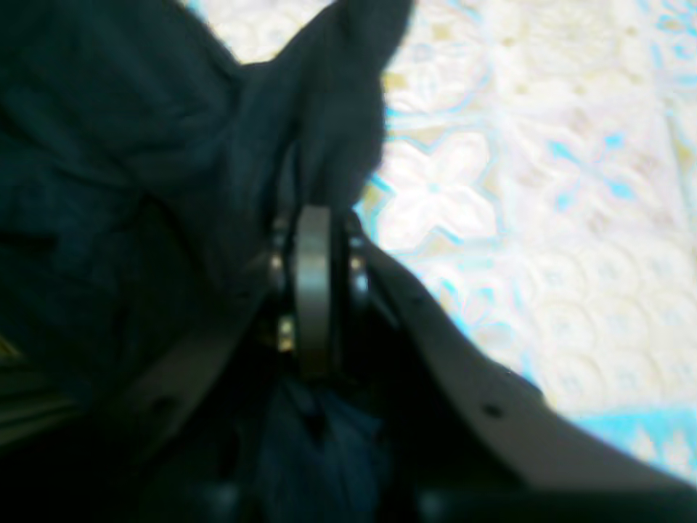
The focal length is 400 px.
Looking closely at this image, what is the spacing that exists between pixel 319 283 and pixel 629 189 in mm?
221

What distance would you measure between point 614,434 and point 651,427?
0.019 metres

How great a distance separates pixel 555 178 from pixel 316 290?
196 mm

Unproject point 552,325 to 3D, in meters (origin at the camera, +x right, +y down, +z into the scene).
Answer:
(0.109, 0.034, 0.219)

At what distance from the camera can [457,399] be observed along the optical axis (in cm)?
5.8

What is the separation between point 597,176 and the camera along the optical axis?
236 mm

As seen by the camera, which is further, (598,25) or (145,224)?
(598,25)

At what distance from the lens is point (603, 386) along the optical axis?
21.4cm

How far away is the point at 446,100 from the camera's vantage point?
0.798 ft

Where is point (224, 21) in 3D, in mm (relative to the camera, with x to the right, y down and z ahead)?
(-80, -155, 252)

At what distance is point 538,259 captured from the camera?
0.226m

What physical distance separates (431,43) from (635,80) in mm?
123

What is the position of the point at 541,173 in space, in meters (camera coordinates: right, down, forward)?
(0.110, -0.051, 0.236)

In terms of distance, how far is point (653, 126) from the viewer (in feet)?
0.794

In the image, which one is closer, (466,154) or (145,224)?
(145,224)

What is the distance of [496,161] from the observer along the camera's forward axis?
9.31 inches

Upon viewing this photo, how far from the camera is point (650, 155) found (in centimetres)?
23.8

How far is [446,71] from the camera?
0.809 feet

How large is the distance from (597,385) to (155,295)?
22.8 centimetres

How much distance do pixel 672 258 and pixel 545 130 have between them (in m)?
0.098
